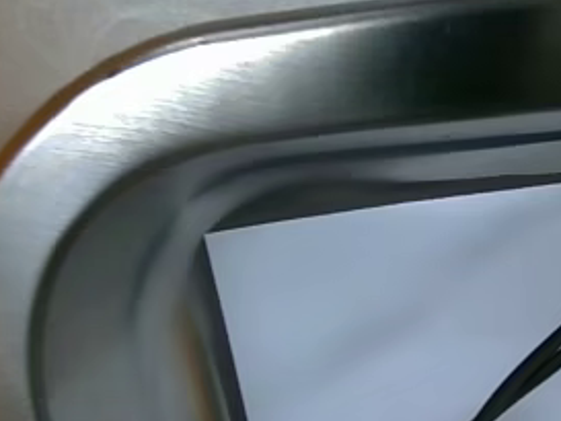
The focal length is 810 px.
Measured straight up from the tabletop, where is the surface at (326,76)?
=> roughly 3.1 cm
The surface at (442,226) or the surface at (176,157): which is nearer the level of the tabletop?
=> the surface at (442,226)
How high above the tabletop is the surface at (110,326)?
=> roughly 1.7 cm
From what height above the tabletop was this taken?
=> roughly 10.7 cm
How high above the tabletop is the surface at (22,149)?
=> roughly 3.0 cm
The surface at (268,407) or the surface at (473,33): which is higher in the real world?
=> the surface at (473,33)
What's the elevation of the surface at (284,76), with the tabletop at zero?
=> roughly 3.1 cm
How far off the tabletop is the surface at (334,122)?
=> roughly 3.1 cm
